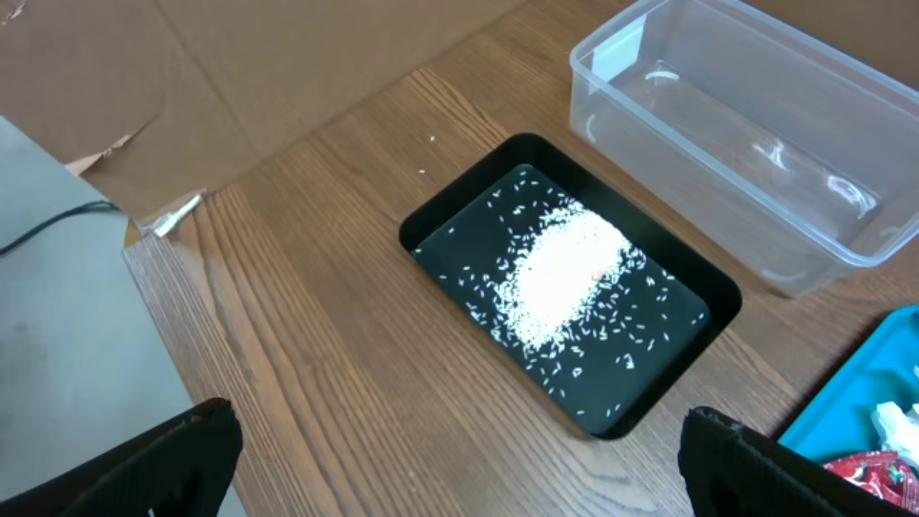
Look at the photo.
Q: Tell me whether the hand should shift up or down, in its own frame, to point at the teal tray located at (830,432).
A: down
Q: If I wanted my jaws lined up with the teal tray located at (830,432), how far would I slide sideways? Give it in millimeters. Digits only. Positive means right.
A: 296
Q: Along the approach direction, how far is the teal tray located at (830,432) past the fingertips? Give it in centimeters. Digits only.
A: 20.1
